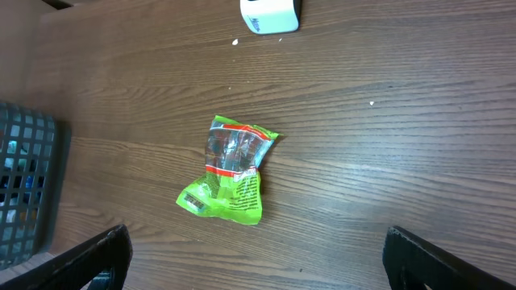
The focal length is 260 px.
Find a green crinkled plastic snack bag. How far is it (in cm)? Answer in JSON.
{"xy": [221, 196], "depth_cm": 40.2}
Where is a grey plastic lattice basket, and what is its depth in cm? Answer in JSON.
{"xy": [35, 136], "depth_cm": 58.5}
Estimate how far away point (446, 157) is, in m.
0.33
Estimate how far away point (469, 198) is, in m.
0.31
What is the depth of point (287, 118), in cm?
42.4
